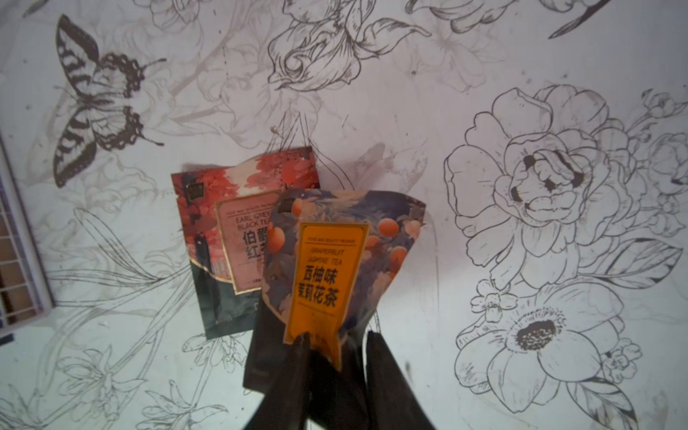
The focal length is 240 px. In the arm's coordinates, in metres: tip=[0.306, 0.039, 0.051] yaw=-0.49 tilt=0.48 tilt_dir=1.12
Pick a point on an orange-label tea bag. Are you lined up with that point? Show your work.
Orange-label tea bag: at (330, 244)
Where the gripper would land: (339, 349)
Error right in the picture: about -0.005 m
Error up in the picture: about 0.038 m
Picture right, in the arm's axes = (cos(yaw), sin(yaw)) = (cos(-0.49), sin(-0.49)) = (0.882, -0.471)
Picture up, in the arm's axes = (-sin(yaw), cos(yaw)) = (0.471, 0.882)
Move = error right * picture right + error up * picture up = -0.005 * (0.882, -0.471) + 0.038 * (0.471, 0.882) = (0.013, 0.036) m
Target = tip + move = (0.306, 0.039) + (0.013, 0.036) = (0.319, 0.075) m
Distance to move = sqrt(0.013^2 + 0.036^2) = 0.038 m
Lined up (within 0.02 m)? 0.038 >= 0.02, so no
